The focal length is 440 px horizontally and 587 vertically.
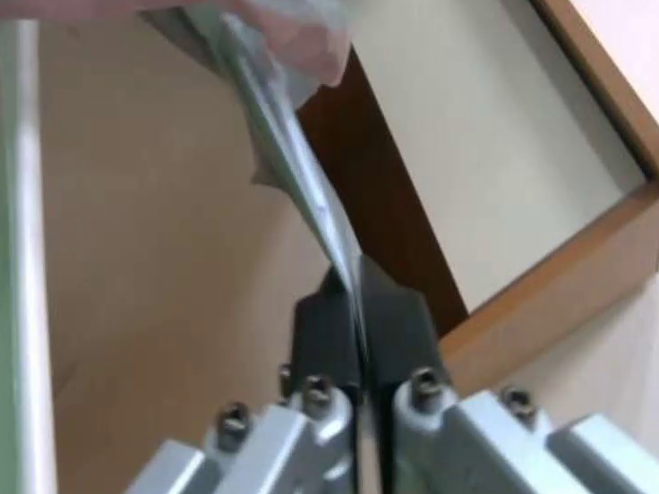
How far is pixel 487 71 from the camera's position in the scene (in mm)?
386

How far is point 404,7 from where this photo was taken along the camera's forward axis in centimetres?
44.5

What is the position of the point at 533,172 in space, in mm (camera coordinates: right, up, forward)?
(163, 45, 354)

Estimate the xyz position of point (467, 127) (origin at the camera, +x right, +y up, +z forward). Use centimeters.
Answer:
(12.2, 8.0, 39.1)

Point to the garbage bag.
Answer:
(284, 133)

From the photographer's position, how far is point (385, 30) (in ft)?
1.49

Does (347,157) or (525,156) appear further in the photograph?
(347,157)

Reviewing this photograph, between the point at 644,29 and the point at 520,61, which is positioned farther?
the point at 644,29

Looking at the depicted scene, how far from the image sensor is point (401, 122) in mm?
431

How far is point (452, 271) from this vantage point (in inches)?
15.05

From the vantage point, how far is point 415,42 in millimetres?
432

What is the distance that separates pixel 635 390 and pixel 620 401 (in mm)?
21

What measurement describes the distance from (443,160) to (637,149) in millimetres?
145

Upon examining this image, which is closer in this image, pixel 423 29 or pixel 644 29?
pixel 423 29

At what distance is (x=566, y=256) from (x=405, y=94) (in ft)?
0.61

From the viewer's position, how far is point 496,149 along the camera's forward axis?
0.37m

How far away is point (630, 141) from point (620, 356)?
359 millimetres

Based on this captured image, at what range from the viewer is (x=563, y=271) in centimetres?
33.6
